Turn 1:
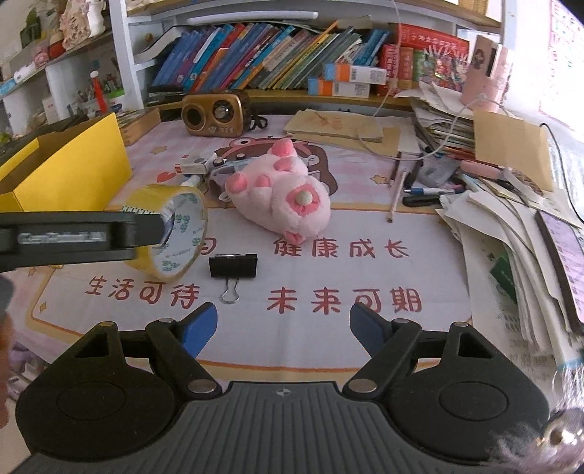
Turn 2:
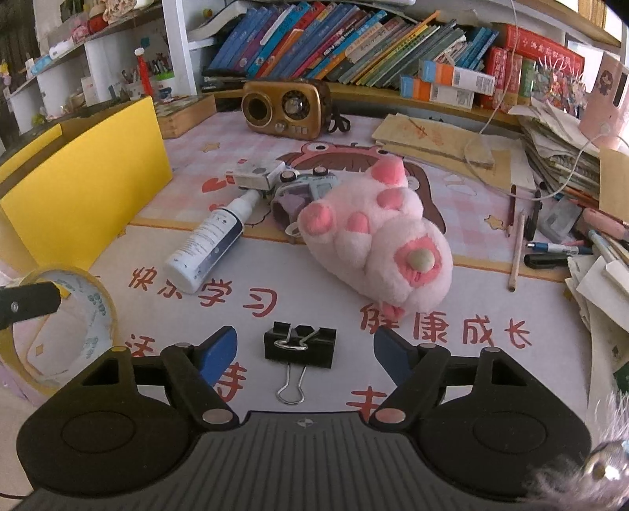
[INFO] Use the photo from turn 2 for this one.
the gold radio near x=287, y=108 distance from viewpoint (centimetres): 37.3
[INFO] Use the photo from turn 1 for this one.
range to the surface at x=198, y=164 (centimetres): 32.6
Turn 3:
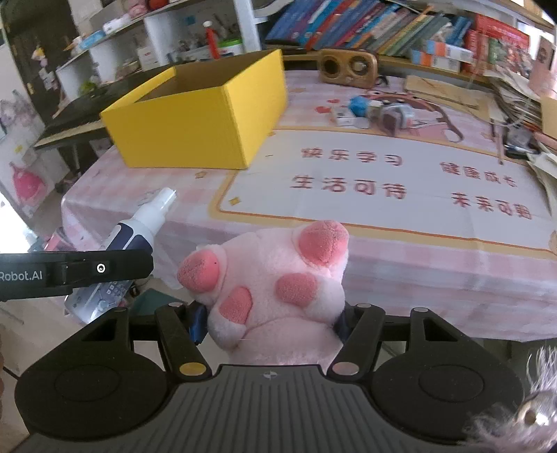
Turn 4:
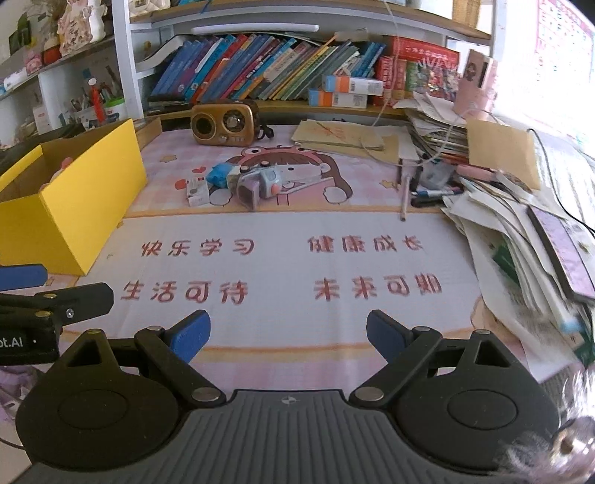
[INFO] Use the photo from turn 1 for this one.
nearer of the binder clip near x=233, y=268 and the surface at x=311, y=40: binder clip near x=233, y=268
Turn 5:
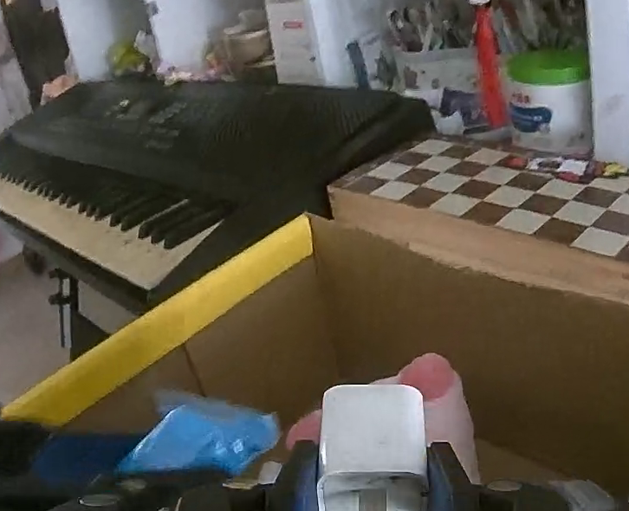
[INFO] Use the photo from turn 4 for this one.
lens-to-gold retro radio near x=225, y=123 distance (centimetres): 48.0
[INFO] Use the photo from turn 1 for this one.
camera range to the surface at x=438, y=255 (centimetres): 25.5
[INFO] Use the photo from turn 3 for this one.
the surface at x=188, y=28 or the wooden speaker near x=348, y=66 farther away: surface at x=188, y=28
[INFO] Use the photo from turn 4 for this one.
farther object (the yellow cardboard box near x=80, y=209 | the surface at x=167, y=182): surface at x=167, y=182
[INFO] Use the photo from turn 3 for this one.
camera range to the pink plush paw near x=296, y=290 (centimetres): 9.6
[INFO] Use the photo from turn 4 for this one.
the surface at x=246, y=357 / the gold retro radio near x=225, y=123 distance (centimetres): 42.9
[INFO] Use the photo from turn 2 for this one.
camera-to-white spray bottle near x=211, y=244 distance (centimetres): 21.5
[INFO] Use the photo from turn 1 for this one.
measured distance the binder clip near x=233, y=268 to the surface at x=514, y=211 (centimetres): 31.5
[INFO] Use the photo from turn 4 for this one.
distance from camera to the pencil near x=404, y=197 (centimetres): 37.4
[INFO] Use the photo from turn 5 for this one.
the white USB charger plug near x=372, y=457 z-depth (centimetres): 11.6
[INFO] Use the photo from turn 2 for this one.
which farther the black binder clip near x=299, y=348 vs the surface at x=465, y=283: surface at x=465, y=283
